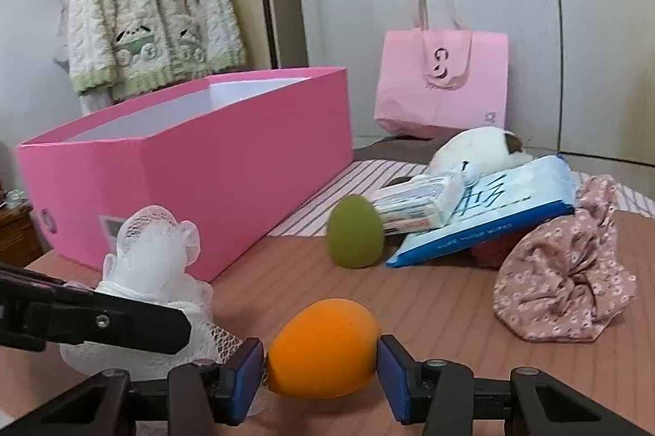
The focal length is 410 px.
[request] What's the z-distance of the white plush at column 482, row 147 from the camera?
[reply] 11.3 inches or so.
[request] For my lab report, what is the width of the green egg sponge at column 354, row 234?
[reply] I'd estimate 1.5 inches.
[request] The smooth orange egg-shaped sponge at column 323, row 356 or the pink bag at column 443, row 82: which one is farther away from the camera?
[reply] The pink bag is the more distant one.
